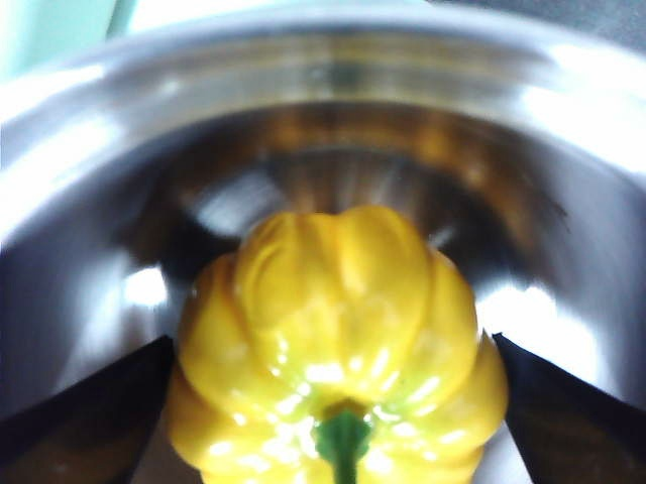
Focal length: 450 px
### In three-dimensional space, how far apart are the pumpkin at [339, 343] and the surface at [611, 116] (millimeters)? A rough figure will do. Reply in plain English.
roughly 114 millimetres

### The surface at [584, 365] vs the pumpkin at [339, 343]: is the first one farther from the camera?
Yep.

### Who is nearer to the camera, the surface at [519, 196] or the surface at [30, 390]? Reply in plain English.
the surface at [30, 390]

### How far back from the lens is the surface at [420, 170] (millimeters)? A rough figure will do. Reply in plain English.
I'd estimate 147 millimetres.

### how far the surface at [584, 365] from the surface at [420, 170]
Report lengths in millimeters. A rough figure will do. Reply in plain English.
84 millimetres

### Tell me how far into the scene the surface at [611, 116] sits, measured from the camera. Report lengths in millimeters. A rough figure will do. Reply in plain English.
Roughly 138 millimetres from the viewpoint.

### Is the surface at [165, 142] more remote from the camera than the surface at [21, 421]?
Yep.

### How much distance lies between the surface at [165, 142] and the surface at [21, 421], point to point (millimeters)? A rough figure will do. Reply in plain English.
Close to 80 millimetres.

